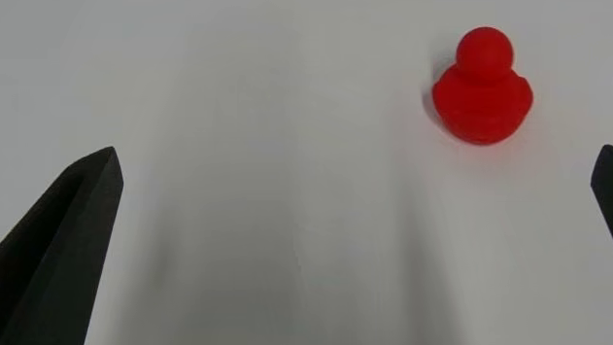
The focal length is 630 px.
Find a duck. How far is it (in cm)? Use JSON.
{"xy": [482, 89], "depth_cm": 28.4}
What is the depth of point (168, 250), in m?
0.271
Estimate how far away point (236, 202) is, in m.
0.284
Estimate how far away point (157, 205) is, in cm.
28.6
